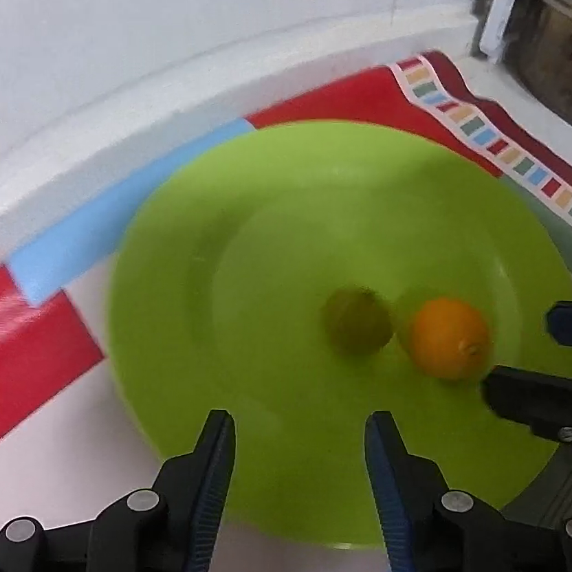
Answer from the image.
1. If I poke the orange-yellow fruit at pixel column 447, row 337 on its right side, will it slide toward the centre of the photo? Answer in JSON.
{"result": "yes"}
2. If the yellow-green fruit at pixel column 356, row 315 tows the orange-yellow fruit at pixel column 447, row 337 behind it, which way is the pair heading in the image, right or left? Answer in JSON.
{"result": "left"}
